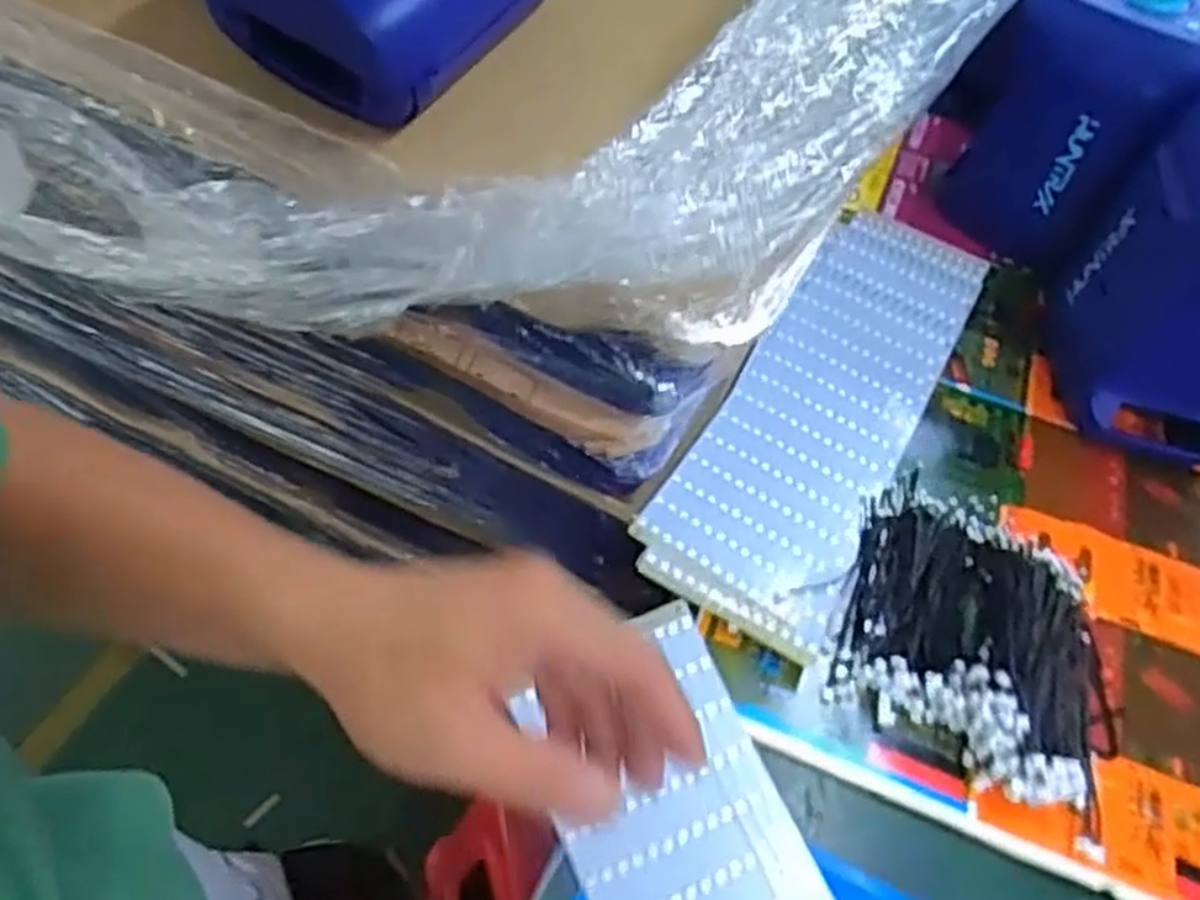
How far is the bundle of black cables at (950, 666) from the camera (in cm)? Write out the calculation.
Opposite edges: (845, 583), (1110, 717)
Physical size ~ 20.4 cm
Apparent size = sqrt((1110 - 845)**2 + (717 - 583)**2) = 297 px
Focal length ~ 920 px
Depth = focal length * physical size / apparent size = 920 * 20.4 / 297 = 63.2 cm
